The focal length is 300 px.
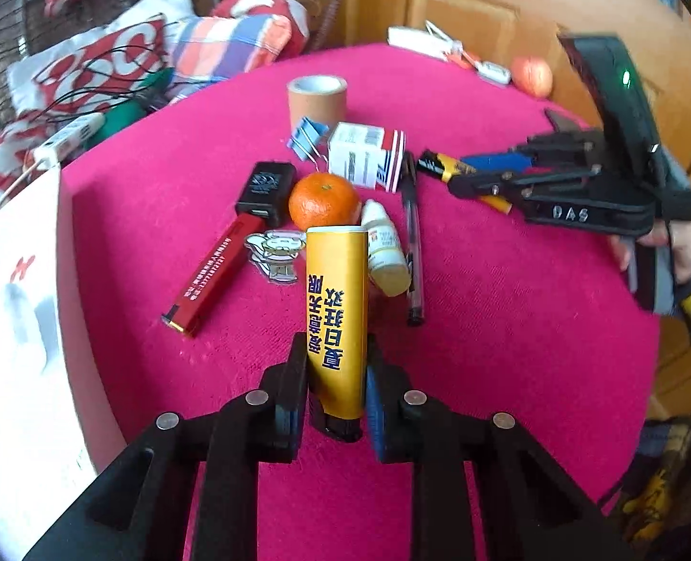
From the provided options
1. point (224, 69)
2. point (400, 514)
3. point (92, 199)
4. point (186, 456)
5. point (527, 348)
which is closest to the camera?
point (186, 456)

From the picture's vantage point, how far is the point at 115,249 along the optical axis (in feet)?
0.521

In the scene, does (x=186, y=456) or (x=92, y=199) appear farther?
(x=92, y=199)

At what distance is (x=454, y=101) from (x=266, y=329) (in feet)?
1.156

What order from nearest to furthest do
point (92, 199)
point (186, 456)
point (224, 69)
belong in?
point (186, 456), point (92, 199), point (224, 69)

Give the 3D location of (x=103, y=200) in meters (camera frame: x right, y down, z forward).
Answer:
(-0.211, -0.069, 0.186)

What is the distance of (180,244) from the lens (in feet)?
0.540

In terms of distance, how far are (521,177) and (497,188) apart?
0.070 feet

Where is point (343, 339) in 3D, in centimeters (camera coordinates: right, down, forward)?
(-0.1, 1.8, 8.7)

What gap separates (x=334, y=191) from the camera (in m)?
0.154

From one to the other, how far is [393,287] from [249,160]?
15.8cm

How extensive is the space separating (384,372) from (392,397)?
0.037 feet

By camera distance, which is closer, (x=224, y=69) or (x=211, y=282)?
(x=211, y=282)

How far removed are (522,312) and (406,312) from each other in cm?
7.4

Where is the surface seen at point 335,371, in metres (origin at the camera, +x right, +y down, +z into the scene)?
(-0.003, 0.028, 0.089)

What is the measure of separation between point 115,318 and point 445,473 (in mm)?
177

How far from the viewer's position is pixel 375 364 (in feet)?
0.307

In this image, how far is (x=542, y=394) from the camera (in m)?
0.123

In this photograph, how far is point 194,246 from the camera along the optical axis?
165 mm

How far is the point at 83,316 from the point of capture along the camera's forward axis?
126mm

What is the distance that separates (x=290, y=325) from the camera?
142mm

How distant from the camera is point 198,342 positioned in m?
0.132

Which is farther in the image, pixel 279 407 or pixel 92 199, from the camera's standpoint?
pixel 92 199
